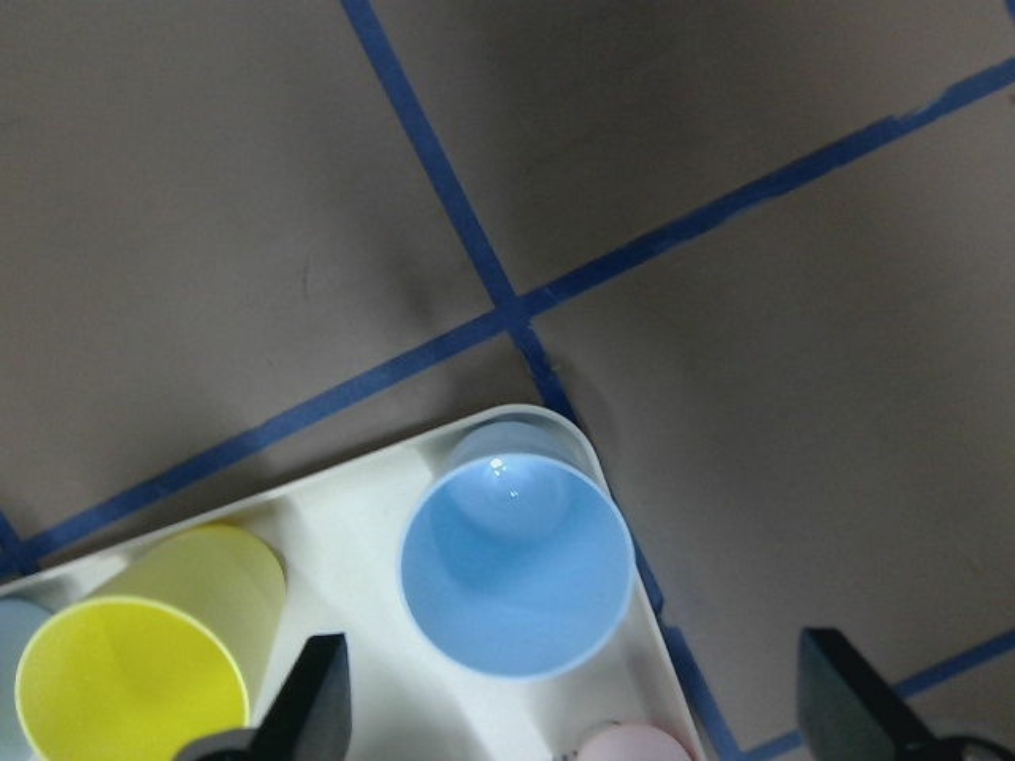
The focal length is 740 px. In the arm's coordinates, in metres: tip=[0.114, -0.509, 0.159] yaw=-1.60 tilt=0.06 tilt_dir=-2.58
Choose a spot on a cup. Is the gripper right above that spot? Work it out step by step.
Cup: pixel (513, 569)
Going straight down, the gripper lands at: (531, 461)
Error right in the image ≈ -0.010 m
Error up in the image ≈ -0.041 m
Image right, in the arm's axes = (cos(yaw), sin(yaw)) = (cos(-1.60), sin(-1.60)) = (-0.029, -1.000)
Image up, in the arm's axes = (-sin(yaw), cos(yaw)) = (1.000, -0.029)
Move = error right × image right + error up × image up = -0.010 × (-0.029, -1.000) + (-0.041) × (1.000, -0.029) = (-0.041, 0.011) m
Target = tip + move = (0.114, -0.509) + (-0.041, 0.011) = (0.073, -0.498) m
Length of the move = √((-0.041)² + 0.011²) = 0.042 m
Lined up (within 0.02 m)? 0.042 ≥ 0.02, so no
